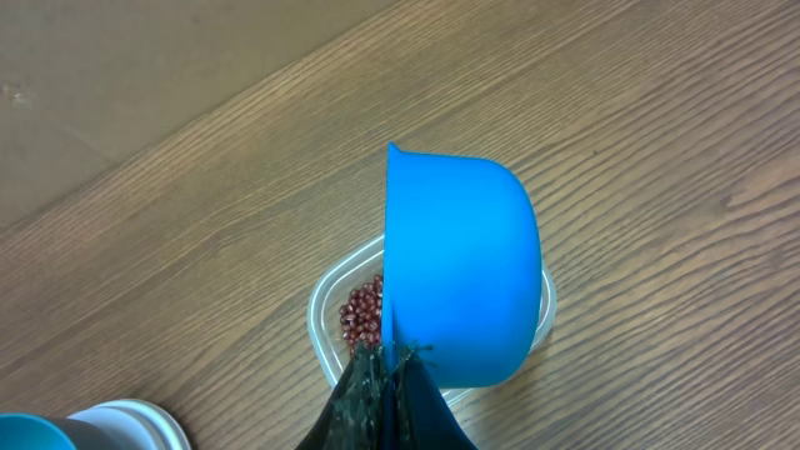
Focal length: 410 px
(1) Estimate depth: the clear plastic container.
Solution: It's 30cm away.
